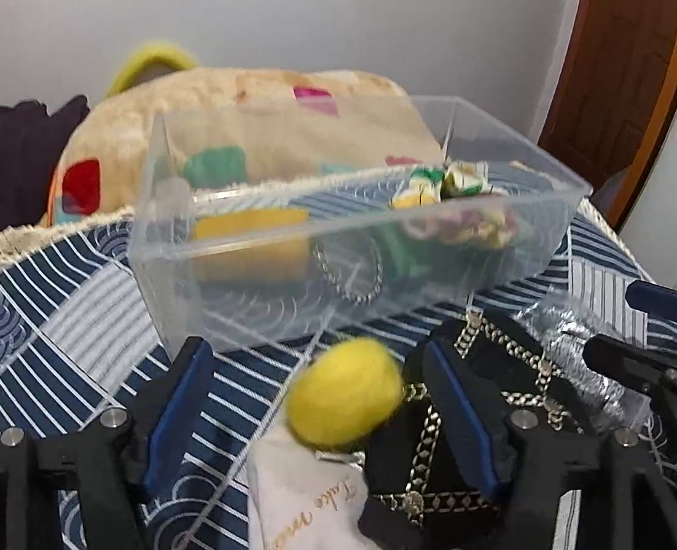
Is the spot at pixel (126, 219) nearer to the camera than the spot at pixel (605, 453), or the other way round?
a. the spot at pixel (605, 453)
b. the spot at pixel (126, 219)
a.

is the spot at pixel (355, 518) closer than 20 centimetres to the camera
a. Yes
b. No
a.

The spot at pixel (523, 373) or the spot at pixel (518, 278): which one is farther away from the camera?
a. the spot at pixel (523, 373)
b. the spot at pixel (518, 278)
b.

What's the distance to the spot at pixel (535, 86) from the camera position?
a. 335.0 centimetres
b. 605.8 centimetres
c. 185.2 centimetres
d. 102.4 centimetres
c.

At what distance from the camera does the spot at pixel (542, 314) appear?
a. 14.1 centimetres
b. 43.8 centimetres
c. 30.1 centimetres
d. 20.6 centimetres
d.

